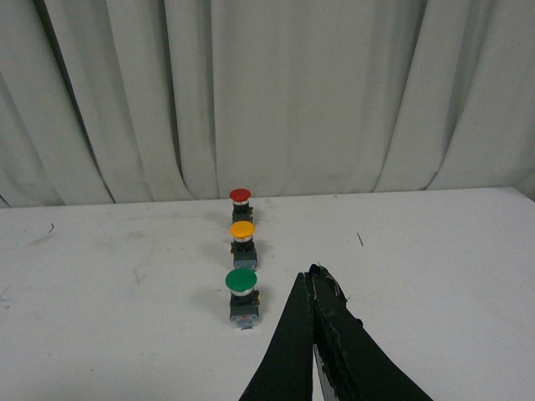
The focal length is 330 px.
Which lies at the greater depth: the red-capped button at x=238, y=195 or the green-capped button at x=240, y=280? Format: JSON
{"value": "red-capped button"}
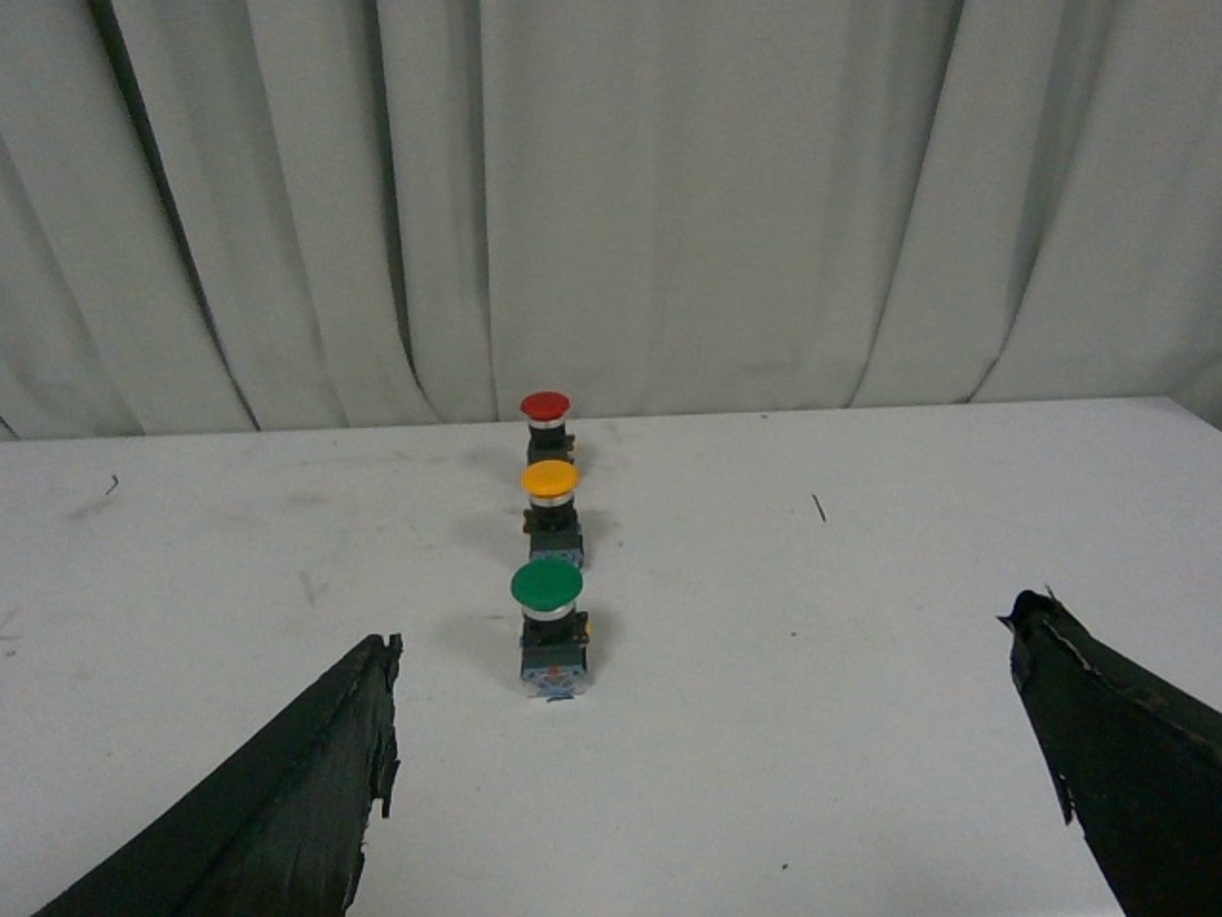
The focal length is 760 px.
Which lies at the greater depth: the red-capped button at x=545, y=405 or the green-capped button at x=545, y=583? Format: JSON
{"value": "red-capped button"}
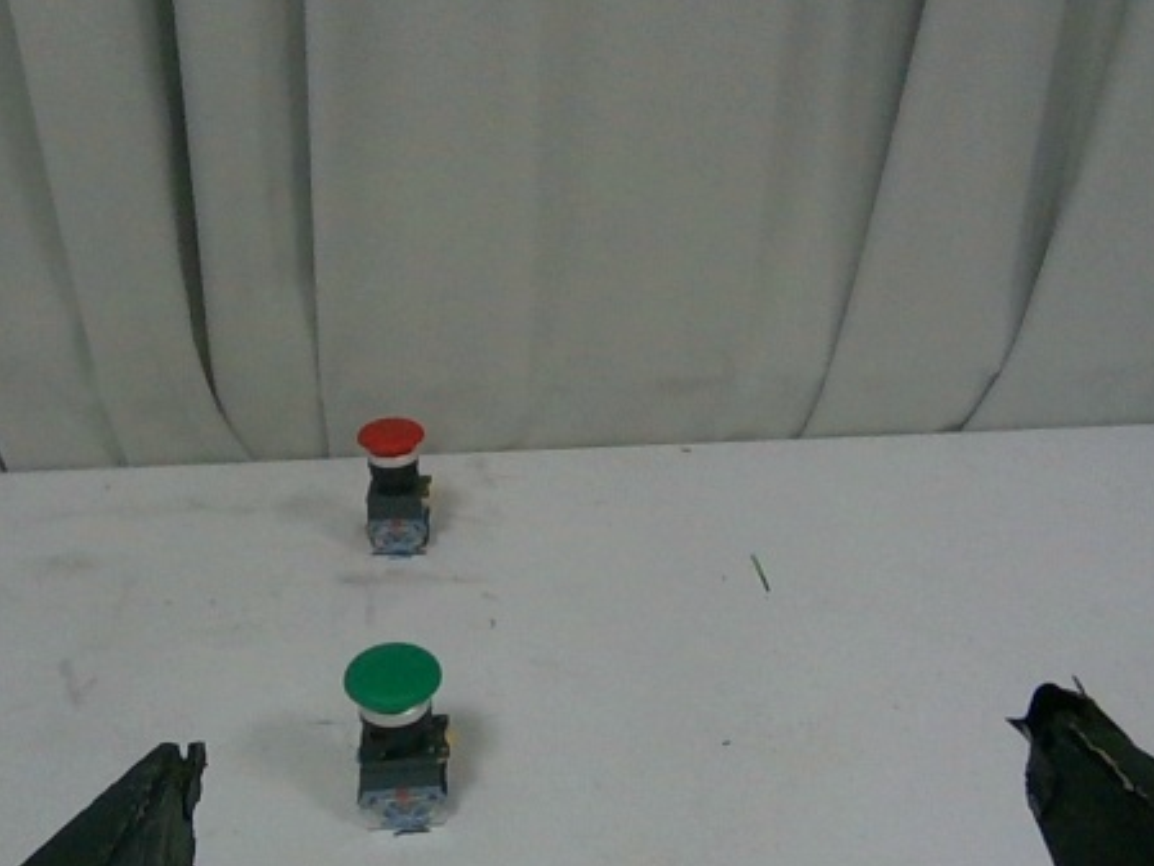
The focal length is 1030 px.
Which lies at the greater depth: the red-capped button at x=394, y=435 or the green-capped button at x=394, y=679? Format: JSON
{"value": "red-capped button"}
